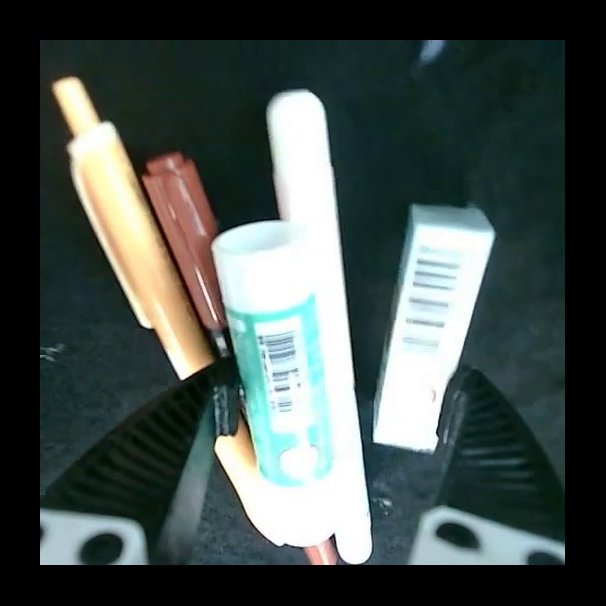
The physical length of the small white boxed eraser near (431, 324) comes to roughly 6.6cm.
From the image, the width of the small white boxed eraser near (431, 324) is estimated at 1.7cm.
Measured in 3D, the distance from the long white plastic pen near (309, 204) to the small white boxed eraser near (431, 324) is 4.1cm.
